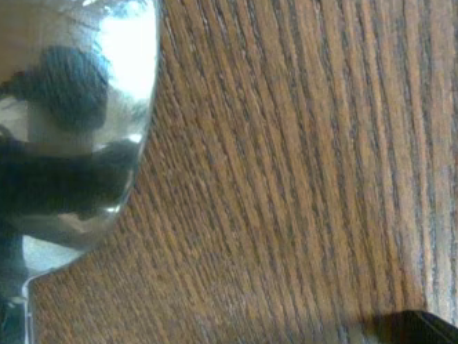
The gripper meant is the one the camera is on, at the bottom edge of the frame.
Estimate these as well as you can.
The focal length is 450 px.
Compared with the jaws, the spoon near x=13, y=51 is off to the left.
